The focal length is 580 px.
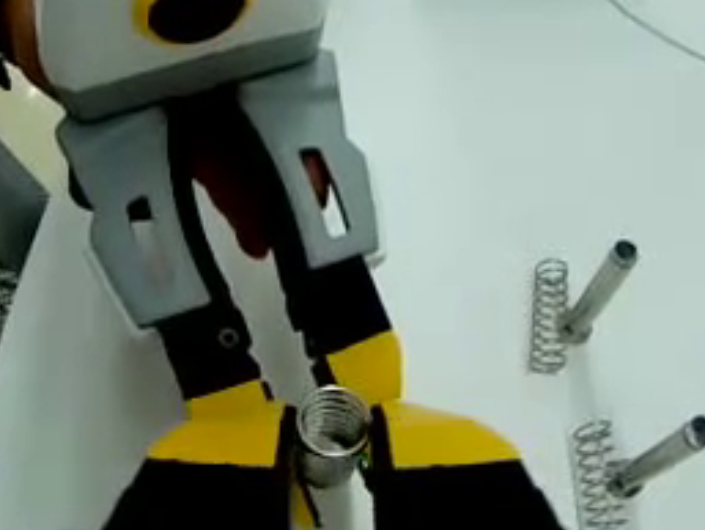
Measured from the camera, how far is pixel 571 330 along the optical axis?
24.3cm

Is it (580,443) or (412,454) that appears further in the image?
(580,443)

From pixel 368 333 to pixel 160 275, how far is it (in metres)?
0.057

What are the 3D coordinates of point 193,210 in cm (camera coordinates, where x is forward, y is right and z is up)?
(16.4, -4.6, 1.5)

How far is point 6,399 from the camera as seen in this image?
0.209 m

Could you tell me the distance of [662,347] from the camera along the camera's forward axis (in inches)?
9.58

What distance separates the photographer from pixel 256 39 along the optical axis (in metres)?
0.139

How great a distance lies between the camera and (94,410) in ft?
0.699

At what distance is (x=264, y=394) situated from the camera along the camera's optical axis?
0.148m

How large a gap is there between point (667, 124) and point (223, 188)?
0.299 m

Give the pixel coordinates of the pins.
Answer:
[604, 278]

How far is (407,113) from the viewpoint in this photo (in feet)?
1.076

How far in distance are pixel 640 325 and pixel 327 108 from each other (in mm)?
184

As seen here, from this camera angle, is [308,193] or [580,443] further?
[580,443]

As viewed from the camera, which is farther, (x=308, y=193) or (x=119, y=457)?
(x=119, y=457)

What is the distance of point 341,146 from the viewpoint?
16.2 centimetres

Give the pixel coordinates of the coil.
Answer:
[333,429]

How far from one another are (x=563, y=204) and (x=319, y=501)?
0.192 meters

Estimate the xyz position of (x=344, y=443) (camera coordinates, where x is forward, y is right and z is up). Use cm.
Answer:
(12.9, -0.2, -4.1)
